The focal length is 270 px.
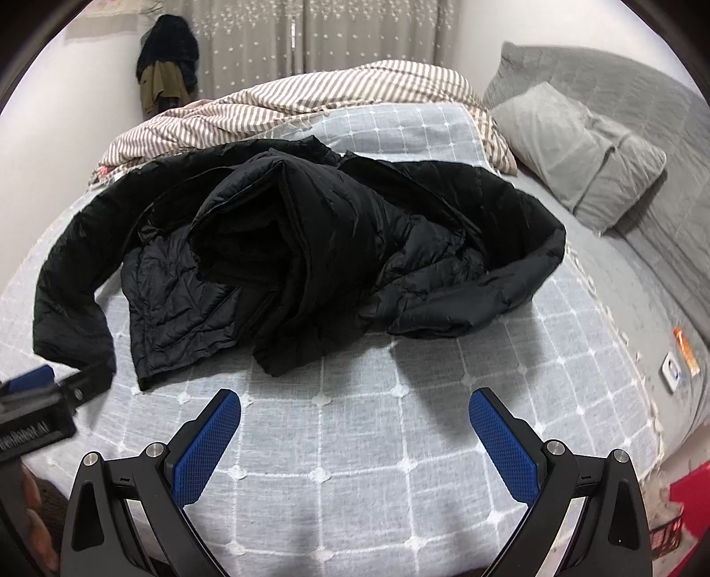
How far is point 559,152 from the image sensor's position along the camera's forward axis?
53.4 centimetres

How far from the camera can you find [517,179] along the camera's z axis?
66.5cm

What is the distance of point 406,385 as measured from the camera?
259 millimetres

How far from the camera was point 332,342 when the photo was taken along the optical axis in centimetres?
27.4

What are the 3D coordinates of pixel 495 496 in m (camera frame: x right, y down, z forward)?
(0.125, 0.167, 0.180)

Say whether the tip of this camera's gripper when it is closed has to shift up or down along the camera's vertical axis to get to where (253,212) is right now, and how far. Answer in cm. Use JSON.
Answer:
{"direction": "up", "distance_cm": 10.3}

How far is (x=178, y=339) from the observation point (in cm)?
25.1

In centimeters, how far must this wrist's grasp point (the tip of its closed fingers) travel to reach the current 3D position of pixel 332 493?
13.1

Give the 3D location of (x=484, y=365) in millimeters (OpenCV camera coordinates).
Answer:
(141, 59, 274)

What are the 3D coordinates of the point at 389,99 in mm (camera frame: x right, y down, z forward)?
(107, -676, 674)

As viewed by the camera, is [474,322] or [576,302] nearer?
[474,322]

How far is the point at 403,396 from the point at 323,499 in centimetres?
12.2

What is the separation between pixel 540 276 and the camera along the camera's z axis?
168 millimetres

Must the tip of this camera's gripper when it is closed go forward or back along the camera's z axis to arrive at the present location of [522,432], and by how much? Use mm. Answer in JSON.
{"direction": "back", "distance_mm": 56}

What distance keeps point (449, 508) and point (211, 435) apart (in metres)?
0.204

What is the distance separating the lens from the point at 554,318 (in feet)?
1.049

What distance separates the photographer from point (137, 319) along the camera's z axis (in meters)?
0.266

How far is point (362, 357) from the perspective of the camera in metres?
0.279

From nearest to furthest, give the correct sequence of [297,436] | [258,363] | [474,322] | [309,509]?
[474,322], [309,509], [297,436], [258,363]

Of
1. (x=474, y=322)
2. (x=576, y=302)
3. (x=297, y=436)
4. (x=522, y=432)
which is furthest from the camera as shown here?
(x=576, y=302)

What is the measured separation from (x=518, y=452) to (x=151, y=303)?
387 mm

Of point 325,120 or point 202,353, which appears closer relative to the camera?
point 202,353

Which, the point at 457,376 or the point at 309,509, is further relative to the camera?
the point at 457,376

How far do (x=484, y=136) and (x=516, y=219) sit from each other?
600 mm

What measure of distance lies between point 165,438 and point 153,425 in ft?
0.073

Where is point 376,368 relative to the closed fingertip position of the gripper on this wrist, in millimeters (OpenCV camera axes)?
(20, 21, 142)

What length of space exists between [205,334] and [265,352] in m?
0.070
